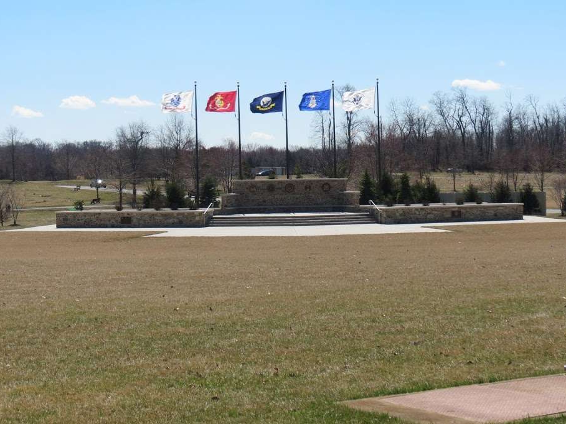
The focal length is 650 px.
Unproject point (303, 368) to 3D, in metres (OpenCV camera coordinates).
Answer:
(0.22, 1.66, 6.89)

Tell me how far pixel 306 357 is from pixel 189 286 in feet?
20.2

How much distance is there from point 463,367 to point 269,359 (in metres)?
2.09

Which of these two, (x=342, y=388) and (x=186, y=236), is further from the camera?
(x=186, y=236)

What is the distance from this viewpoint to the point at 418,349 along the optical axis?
297 inches

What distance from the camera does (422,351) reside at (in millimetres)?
7460

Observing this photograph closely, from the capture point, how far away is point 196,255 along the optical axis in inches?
827

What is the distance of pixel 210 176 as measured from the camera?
5089 centimetres

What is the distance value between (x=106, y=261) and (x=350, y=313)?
37.3 feet

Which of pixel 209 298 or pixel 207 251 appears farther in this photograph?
pixel 207 251

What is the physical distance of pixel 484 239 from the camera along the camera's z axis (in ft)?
86.6

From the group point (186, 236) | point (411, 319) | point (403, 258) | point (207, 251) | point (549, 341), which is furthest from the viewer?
point (186, 236)

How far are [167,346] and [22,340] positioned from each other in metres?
1.94

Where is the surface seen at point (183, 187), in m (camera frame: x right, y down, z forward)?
(-8.64, -2.15, 57.00)

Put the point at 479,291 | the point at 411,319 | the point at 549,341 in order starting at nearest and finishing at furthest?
the point at 549,341
the point at 411,319
the point at 479,291

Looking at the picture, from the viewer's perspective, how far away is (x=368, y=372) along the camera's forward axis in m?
6.73

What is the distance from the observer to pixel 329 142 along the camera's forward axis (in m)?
73.3

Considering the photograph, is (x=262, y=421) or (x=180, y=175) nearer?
(x=262, y=421)

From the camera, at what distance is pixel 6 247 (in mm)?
26491

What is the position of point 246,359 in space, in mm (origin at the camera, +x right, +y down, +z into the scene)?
(-405, 1649, 7314)

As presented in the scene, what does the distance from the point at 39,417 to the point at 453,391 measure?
3.57 metres

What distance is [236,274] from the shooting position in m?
15.1

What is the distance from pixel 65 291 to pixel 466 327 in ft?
25.0
